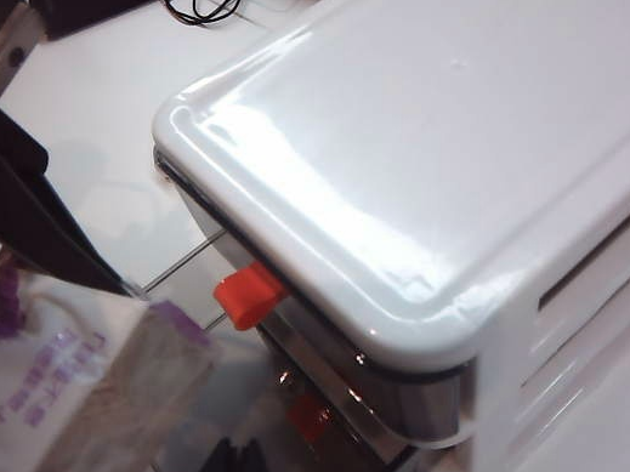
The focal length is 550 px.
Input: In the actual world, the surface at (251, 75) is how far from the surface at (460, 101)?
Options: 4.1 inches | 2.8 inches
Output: 2.8 inches
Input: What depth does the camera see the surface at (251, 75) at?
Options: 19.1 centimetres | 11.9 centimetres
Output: 19.1 centimetres
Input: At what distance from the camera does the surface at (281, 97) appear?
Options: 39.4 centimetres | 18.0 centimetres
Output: 18.0 centimetres
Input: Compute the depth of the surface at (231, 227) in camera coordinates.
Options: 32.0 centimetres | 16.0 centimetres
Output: 16.0 centimetres
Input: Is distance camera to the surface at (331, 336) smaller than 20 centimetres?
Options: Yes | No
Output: Yes
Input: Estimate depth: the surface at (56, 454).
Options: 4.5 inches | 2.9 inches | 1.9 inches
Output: 4.5 inches
